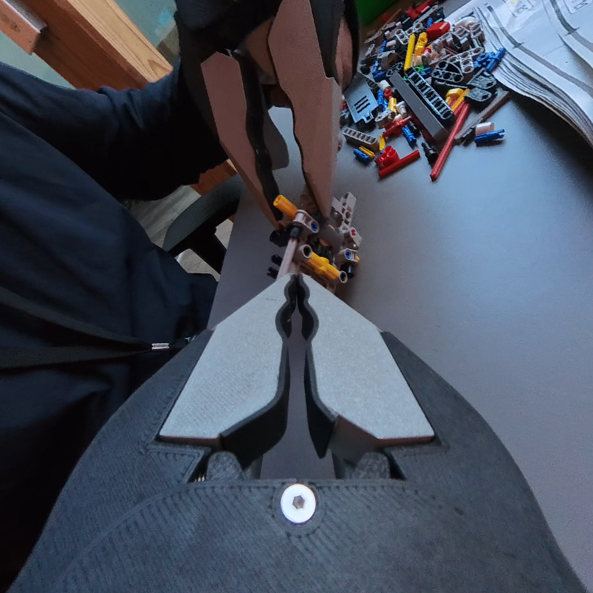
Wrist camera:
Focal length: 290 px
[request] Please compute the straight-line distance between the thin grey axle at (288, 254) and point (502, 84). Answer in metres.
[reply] Roughly 0.19 m in a straight line.
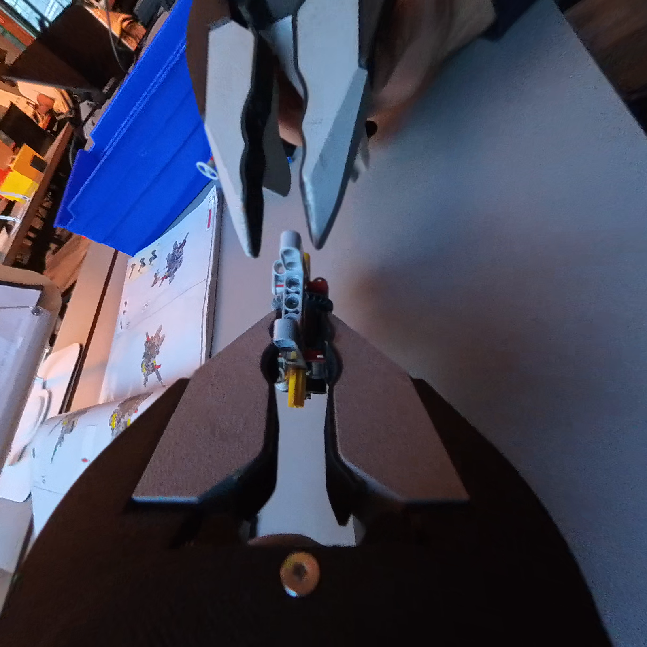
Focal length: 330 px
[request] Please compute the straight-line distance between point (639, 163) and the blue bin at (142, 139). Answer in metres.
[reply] Roughly 0.41 m in a straight line.
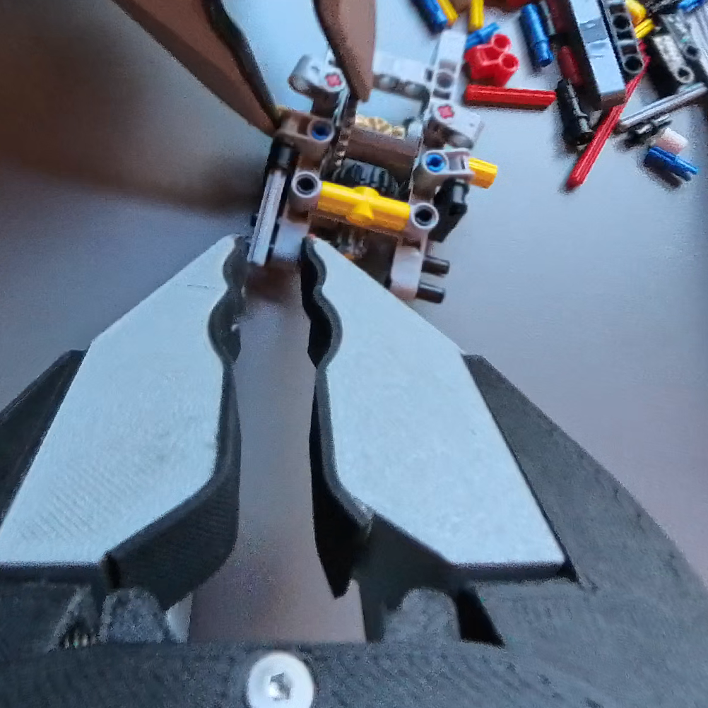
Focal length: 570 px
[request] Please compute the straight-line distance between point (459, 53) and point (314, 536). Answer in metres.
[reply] Roughly 0.16 m in a straight line.
